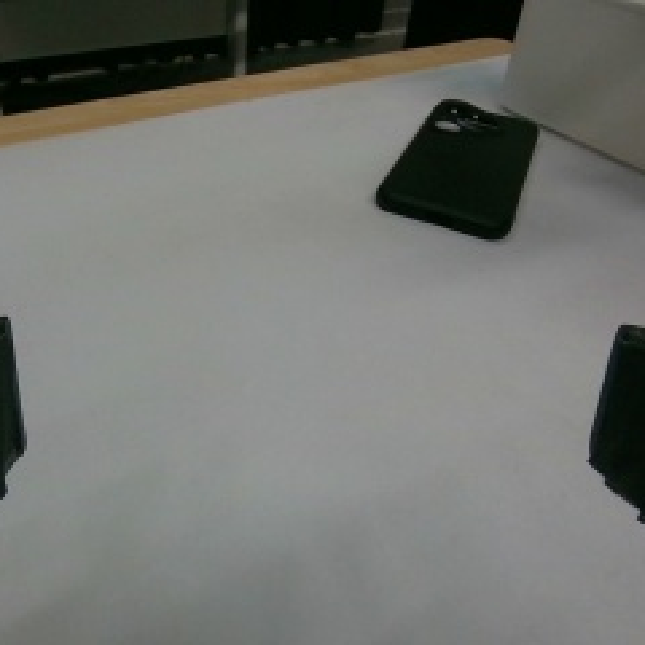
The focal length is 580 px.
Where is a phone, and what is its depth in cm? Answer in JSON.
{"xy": [463, 170], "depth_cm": 35.6}
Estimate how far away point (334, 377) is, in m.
0.236
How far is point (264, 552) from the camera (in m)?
0.180
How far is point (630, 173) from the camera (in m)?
0.386
